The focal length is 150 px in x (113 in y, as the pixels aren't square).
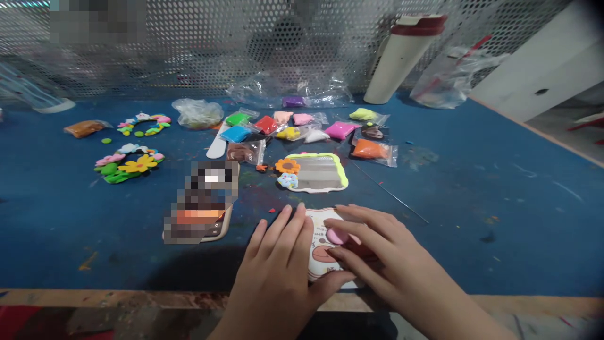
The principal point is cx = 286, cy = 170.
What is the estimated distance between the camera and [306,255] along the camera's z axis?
14.7 centimetres

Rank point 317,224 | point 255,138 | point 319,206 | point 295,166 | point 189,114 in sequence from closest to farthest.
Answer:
1. point 317,224
2. point 319,206
3. point 295,166
4. point 255,138
5. point 189,114

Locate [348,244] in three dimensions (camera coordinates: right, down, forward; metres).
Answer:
(0.073, 0.116, 0.176)

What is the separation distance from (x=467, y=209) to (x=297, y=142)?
0.295m

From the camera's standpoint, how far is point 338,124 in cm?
32.7

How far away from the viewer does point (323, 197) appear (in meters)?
0.228

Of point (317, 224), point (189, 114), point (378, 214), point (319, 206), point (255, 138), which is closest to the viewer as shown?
point (378, 214)

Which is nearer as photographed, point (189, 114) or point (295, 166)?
point (295, 166)

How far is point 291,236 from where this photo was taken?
0.160 metres

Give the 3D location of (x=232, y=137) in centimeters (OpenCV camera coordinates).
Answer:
(-11.2, -9.0, 31.1)

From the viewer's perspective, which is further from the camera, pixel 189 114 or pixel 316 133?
pixel 189 114

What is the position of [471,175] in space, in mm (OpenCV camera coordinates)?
(311, 11, 251)

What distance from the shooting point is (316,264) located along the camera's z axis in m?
0.167

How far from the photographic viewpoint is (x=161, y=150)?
0.312 meters

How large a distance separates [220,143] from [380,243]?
1.081 ft

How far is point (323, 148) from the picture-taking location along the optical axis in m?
0.302

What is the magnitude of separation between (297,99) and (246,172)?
31.7cm

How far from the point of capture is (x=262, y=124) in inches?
13.10

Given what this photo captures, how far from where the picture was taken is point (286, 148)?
30.8 centimetres

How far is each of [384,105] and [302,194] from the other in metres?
0.423

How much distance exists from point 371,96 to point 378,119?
0.132 meters

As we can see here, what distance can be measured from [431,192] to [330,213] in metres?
0.169

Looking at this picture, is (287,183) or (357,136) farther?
(357,136)
